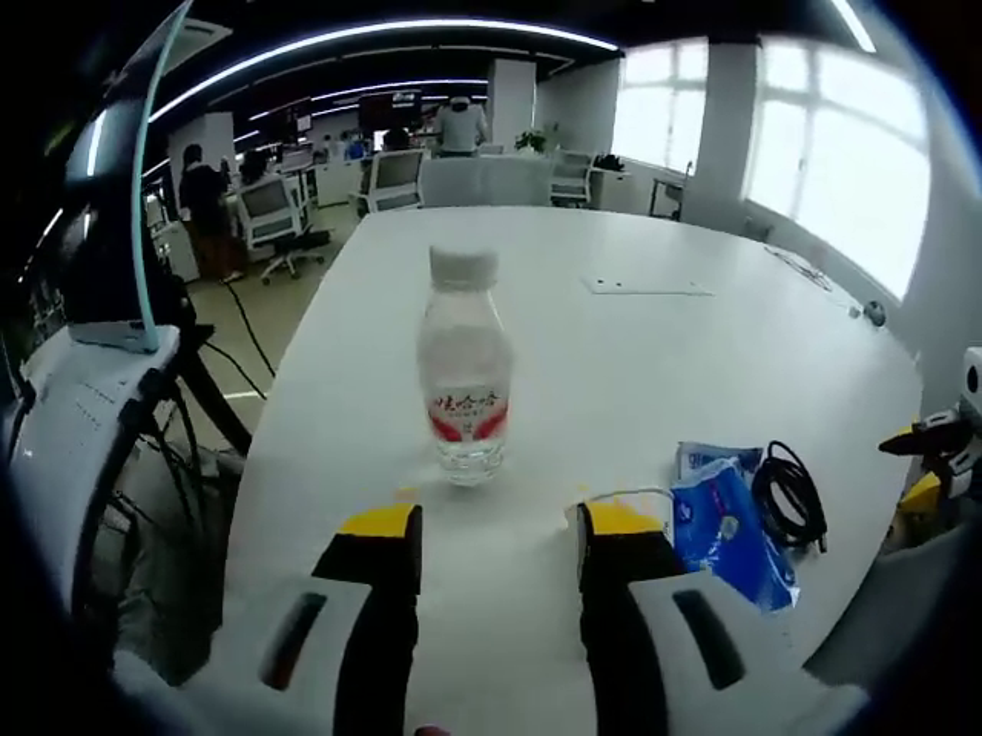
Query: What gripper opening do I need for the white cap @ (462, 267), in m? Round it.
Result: 0.02 m
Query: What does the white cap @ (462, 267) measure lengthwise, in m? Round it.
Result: 0.03 m
